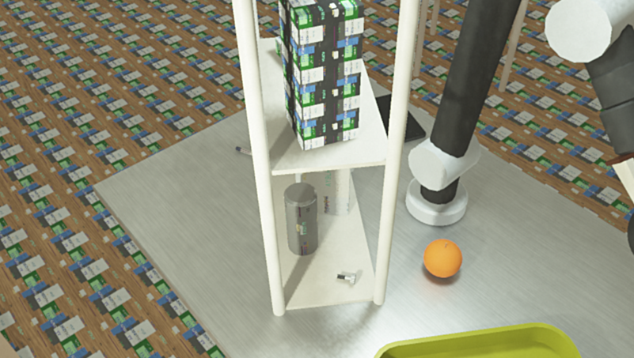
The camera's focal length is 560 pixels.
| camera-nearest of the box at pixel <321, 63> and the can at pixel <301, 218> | The box. |
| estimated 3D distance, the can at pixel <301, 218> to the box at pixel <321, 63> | 33.1cm. |
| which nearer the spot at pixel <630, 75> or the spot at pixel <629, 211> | The spot at pixel <630, 75>. |
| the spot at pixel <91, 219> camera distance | 198.4cm. |
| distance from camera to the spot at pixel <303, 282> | 93.4cm. |
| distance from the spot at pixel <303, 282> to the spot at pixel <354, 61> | 42.6cm. |
